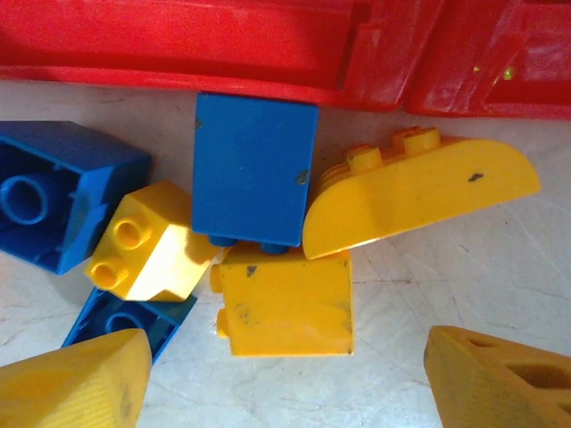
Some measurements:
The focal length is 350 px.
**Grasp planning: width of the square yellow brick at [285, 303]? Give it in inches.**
1.5in.

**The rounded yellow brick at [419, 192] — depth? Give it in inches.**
3.6in.

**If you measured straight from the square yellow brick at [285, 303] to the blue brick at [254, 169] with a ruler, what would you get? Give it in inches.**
1.6in.

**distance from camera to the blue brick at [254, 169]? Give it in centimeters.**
9.4cm.

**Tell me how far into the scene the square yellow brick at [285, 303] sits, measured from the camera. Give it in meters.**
0.104m.

